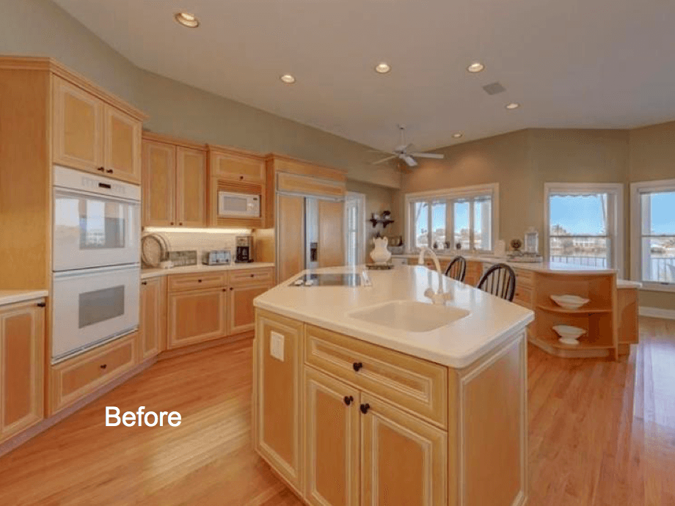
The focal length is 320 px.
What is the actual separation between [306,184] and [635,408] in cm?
402

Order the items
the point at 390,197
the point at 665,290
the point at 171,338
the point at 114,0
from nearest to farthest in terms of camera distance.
the point at 114,0
the point at 171,338
the point at 665,290
the point at 390,197

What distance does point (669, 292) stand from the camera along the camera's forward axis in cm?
432

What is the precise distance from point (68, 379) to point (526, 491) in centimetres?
274

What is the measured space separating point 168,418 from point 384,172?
537 cm

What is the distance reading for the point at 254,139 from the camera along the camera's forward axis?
4.53m

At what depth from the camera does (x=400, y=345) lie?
995 mm

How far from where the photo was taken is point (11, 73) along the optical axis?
2172mm

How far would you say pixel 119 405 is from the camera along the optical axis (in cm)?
253

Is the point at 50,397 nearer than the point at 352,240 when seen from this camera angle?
Yes

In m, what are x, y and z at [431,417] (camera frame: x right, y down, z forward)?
(0.28, 0.49, 0.93)

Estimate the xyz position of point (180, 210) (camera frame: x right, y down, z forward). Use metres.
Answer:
(-1.65, -0.45, 3.70)

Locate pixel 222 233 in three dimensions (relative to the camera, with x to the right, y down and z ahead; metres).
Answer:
(-1.41, -0.25, 4.29)

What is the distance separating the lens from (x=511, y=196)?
508cm

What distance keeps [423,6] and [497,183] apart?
3.57m

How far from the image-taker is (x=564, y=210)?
16.1 feet

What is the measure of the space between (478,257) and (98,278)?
4941mm

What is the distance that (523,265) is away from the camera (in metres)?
3.61

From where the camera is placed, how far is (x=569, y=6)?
2284mm

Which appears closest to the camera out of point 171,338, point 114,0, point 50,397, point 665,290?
point 50,397

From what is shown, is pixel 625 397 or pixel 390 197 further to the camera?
pixel 390 197

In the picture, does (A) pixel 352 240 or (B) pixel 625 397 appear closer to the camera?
(B) pixel 625 397

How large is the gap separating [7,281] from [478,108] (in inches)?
193
